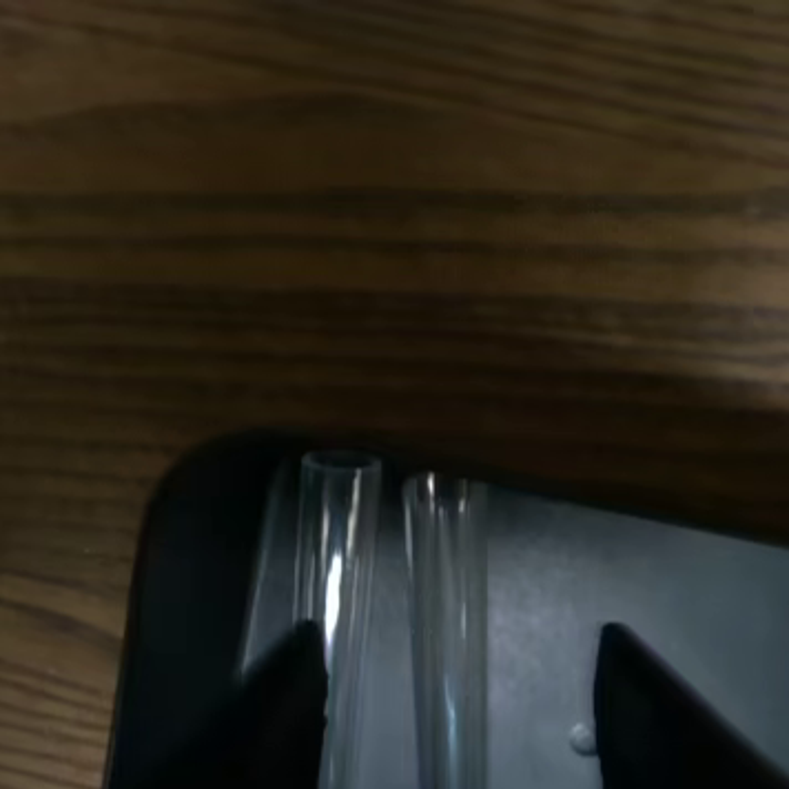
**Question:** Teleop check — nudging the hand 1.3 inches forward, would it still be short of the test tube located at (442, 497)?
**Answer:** Yep

